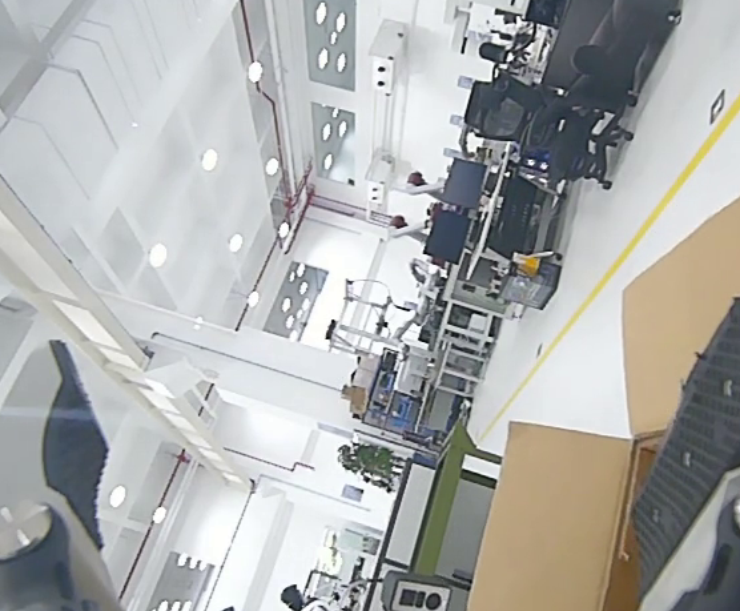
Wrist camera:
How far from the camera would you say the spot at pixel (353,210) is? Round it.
7.0 m

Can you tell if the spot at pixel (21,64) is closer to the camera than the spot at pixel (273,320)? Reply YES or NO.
YES

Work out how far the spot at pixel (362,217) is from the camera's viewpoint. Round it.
6.9 m

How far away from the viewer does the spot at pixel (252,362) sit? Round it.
7.0 m

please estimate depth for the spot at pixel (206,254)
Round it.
7.1 m

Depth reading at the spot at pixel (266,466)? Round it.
7.3 m

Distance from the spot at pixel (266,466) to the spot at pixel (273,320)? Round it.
1.7 m

